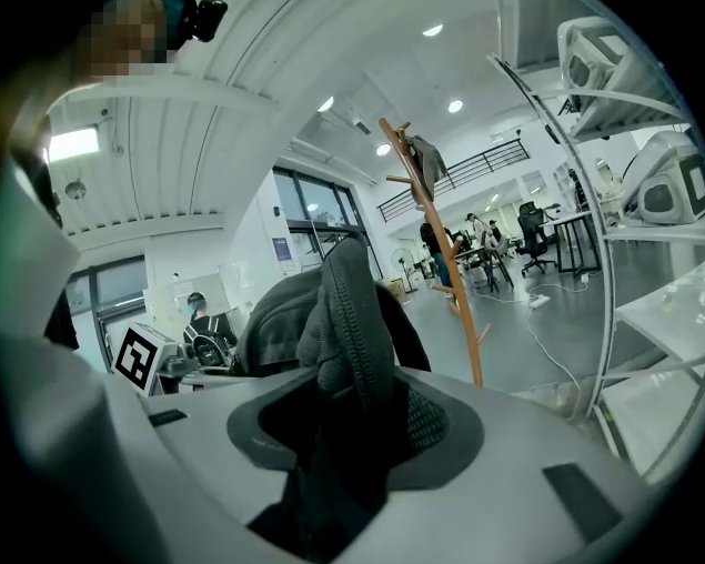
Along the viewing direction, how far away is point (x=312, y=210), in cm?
About 429.2 cm.
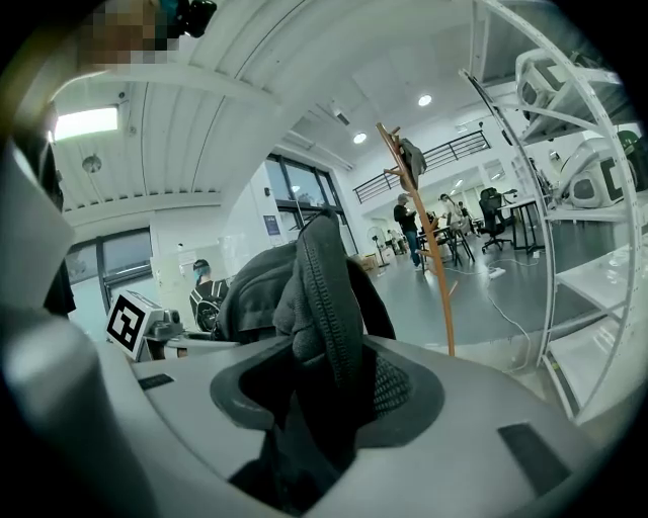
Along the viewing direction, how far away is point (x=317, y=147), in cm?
About 462.1 cm.
